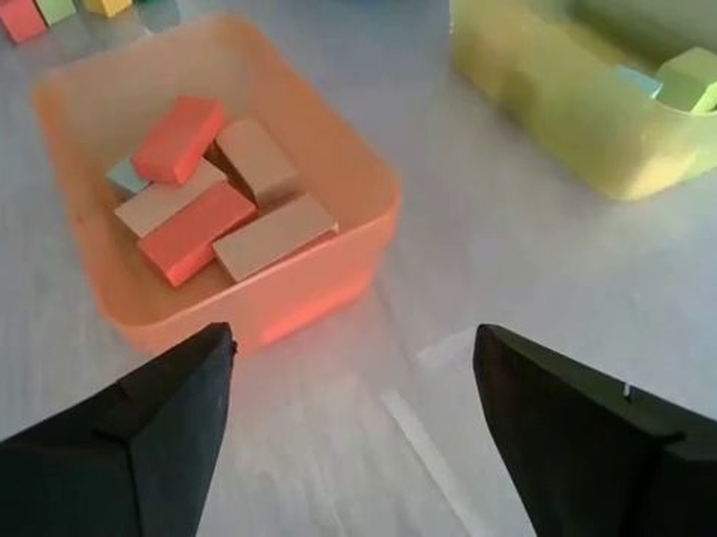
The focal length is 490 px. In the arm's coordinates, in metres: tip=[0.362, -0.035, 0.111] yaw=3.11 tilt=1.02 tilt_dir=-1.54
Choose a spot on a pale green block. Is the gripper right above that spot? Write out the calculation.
Pale green block: pixel (696, 75)
Going straight down, the gripper lands at: (361, 480)
Error right in the picture ≈ 0.209 m
Error up in the picture ≈ 0.208 m
Picture right, in the arm's axes = (cos(yaw), sin(yaw)) = (cos(3.11), sin(3.11)) = (-1.000, 0.032)
Picture up, in the arm's axes = (-sin(yaw), cos(yaw)) = (-0.032, -1.000)
Move = error right × picture right + error up × picture up = 0.209 × (-1.000, 0.032) + 0.208 × (-0.032, -1.000) = (-0.216, -0.201) m
Target = tip + move = (0.362, -0.035) + (-0.216, -0.201) = (0.146, -0.236) m
Distance to move = √((-0.216)² + (-0.201)²) = 0.295 m
Lined up (within 0.02 m)? 0.295 ≥ 0.02, so no
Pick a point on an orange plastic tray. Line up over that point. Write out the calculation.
Orange plastic tray: pixel (105, 96)
Going straight down, the gripper lands at: (361, 480)
Error right in the picture ≈ -0.133 m
Error up in the picture ≈ 0.196 m
Picture right, in the arm's axes = (cos(yaw), sin(yaw)) = (cos(3.11), sin(3.11)) = (-1.000, 0.032)
Picture up, in the arm's axes = (-sin(yaw), cos(yaw)) = (-0.032, -1.000)
Move = error right × picture right + error up × picture up = -0.133 × (-1.000, 0.032) + 0.196 × (-0.032, -1.000) = (0.127, -0.200) m
Target = tip + move = (0.362, -0.035) + (0.127, -0.200) = (0.489, -0.235) m
Distance to move = √(0.127² + (-0.200)²) = 0.237 m
Lined up before moving (within 0.02 m)? 0.237 ≥ 0.02, so no
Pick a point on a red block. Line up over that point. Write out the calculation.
Red block: pixel (165, 161)
Going straight down, the gripper lands at: (361, 480)
Error right in the picture ≈ -0.096 m
Error up in the picture ≈ 0.156 m
Picture right, in the arm's axes = (cos(yaw), sin(yaw)) = (cos(3.11), sin(3.11)) = (-1.000, 0.032)
Picture up, in the arm's axes = (-sin(yaw), cos(yaw)) = (-0.032, -1.000)
Move = error right × picture right + error up × picture up = -0.096 × (-1.000, 0.032) + 0.156 × (-0.032, -1.000) = (0.091, -0.159) m
Target = tip + move = (0.362, -0.035) + (0.091, -0.159) = (0.453, -0.194) m
Distance to move = √(0.091² + (-0.159)²) = 0.183 m
Lined up before moving (within 0.02 m)? 0.183 ≥ 0.02, so no
